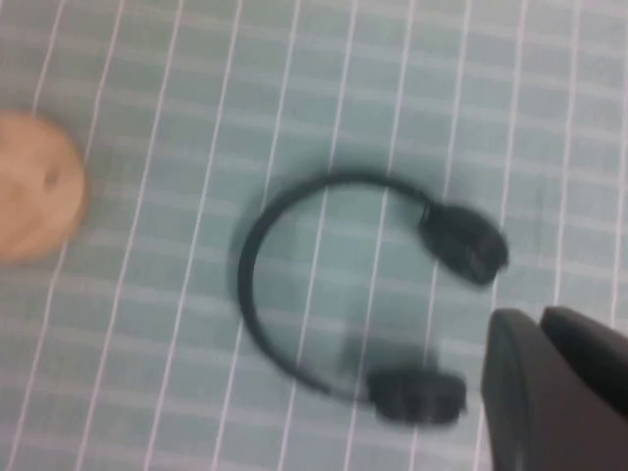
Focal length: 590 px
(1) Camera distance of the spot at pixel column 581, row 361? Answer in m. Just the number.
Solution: 0.095
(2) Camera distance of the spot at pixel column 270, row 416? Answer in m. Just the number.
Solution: 0.448
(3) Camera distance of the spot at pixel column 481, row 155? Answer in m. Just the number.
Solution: 0.498
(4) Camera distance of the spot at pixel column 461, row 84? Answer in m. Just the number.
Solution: 0.511
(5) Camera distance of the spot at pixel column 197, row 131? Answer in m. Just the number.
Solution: 0.491
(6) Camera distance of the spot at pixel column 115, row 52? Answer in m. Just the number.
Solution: 0.502
